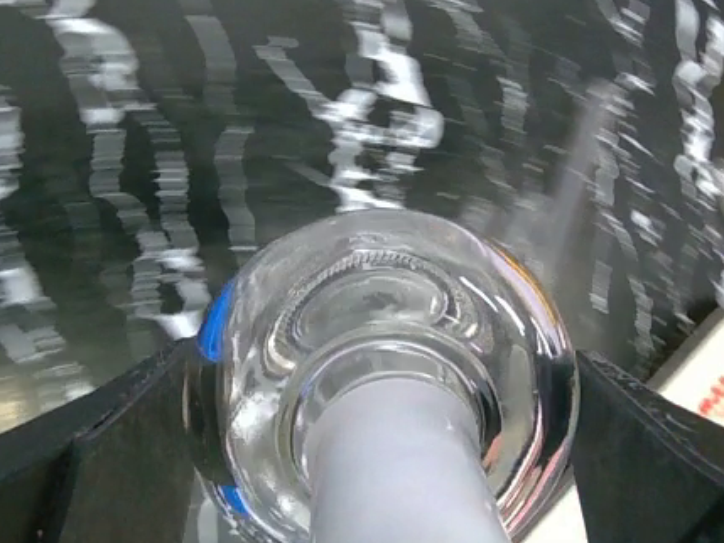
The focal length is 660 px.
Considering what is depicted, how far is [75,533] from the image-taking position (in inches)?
3.33

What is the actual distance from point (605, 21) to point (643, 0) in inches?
1.28

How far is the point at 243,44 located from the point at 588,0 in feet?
0.65

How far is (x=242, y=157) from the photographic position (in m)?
0.31

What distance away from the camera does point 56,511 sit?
80 millimetres

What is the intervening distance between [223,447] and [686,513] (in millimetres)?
81

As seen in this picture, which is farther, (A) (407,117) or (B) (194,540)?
(A) (407,117)

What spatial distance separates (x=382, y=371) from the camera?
0.11 meters

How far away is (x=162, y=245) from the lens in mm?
298

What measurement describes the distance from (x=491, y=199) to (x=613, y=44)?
123 millimetres

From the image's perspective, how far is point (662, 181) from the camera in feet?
1.27

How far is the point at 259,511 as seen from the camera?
0.12 metres

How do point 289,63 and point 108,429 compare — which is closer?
point 108,429

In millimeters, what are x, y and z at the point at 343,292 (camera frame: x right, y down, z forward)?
(-3, 4, 123)

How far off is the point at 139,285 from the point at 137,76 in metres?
0.09

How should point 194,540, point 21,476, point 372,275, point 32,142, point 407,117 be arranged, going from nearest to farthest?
point 21,476, point 372,275, point 32,142, point 194,540, point 407,117

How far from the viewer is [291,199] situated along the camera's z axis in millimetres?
315

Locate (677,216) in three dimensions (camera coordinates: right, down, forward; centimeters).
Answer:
(19.3, -3.3, 39.0)

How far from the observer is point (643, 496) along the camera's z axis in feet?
0.33

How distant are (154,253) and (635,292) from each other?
268 millimetres

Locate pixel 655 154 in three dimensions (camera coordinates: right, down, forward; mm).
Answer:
(176, -70, 384)

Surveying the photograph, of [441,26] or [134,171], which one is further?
[441,26]

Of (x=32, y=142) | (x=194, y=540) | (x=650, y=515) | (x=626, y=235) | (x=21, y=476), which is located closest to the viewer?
(x=21, y=476)
